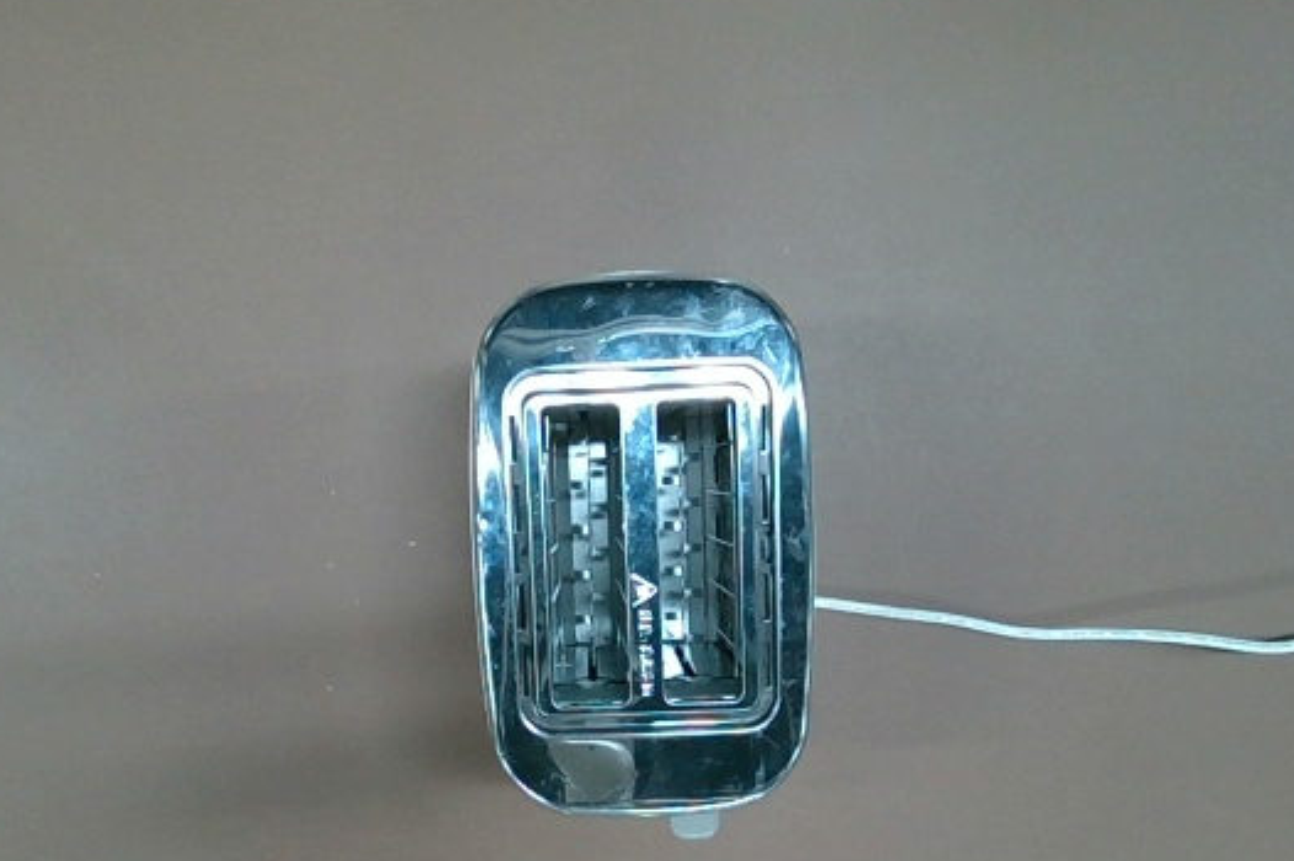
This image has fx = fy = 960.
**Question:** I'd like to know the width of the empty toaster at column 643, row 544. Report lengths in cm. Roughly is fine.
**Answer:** Roughly 16 centimetres

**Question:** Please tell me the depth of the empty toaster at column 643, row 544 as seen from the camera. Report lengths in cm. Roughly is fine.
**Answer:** Roughly 43 centimetres

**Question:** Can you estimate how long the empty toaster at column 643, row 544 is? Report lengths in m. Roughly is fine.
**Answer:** Roughly 0.25 metres

